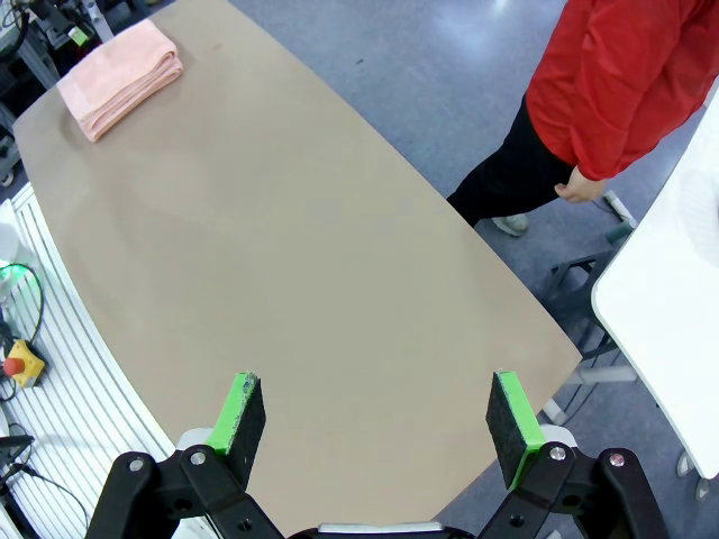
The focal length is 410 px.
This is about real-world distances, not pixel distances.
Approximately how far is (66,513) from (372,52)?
2197 mm

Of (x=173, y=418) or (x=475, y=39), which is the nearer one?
(x=173, y=418)

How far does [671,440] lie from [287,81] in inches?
86.87

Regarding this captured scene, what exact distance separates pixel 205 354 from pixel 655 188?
92.48 inches

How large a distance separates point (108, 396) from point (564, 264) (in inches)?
64.92

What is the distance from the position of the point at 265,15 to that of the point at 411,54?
2.772 feet

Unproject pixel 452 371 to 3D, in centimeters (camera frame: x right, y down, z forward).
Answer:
(14.2, 14.9, 61.2)

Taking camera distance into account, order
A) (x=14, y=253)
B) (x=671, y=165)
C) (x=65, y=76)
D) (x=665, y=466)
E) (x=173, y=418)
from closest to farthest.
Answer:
(x=173, y=418), (x=65, y=76), (x=14, y=253), (x=665, y=466), (x=671, y=165)

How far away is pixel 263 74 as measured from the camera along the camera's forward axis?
0.723m

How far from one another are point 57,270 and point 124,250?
0.989 feet

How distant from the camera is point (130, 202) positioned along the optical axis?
642 mm

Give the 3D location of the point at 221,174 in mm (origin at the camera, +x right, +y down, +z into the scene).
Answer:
(-242, -177, 665)

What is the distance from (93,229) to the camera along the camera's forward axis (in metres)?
0.625

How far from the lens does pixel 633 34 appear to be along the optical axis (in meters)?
0.400

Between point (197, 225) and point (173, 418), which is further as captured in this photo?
point (197, 225)

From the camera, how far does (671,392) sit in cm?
62.8

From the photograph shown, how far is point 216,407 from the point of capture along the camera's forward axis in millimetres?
572

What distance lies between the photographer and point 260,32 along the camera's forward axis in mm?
754

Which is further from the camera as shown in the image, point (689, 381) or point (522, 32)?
point (522, 32)

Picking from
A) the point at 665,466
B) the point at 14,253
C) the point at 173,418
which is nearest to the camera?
the point at 173,418

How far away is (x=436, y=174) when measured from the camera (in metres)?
1.700

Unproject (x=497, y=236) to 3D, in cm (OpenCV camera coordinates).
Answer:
(58.7, -17.0, 167.8)

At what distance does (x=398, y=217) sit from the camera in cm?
66.8
